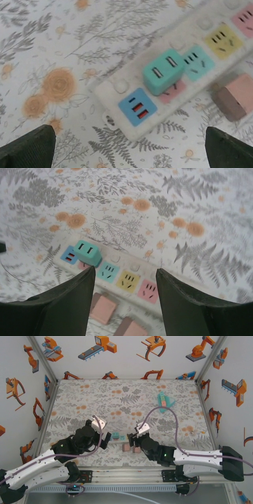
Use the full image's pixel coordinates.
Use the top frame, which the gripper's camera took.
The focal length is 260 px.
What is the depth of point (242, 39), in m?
0.301
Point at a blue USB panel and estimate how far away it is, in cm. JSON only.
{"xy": [138, 107], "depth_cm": 29.9}
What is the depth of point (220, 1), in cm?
31.2
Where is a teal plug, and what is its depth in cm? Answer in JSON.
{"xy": [163, 70], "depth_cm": 25.6}
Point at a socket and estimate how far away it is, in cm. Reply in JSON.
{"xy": [228, 24], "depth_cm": 30.6}
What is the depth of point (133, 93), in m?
0.302
